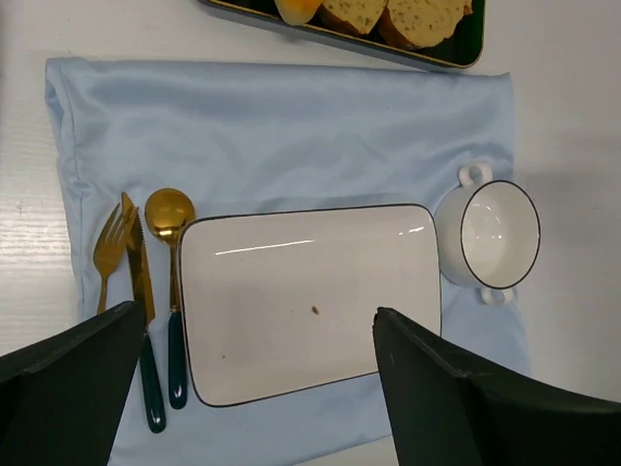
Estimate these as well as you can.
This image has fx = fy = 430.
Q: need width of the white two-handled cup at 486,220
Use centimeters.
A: Somewhere near 11 cm.
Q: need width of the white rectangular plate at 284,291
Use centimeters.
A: Somewhere near 15 cm.
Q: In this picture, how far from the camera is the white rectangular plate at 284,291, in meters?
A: It's 0.38 m away.
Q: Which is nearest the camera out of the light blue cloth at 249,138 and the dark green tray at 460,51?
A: The light blue cloth is nearer the lens.
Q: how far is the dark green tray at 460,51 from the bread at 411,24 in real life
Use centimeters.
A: Looks like 8 cm.
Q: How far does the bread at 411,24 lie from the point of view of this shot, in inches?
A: Around 16 in.
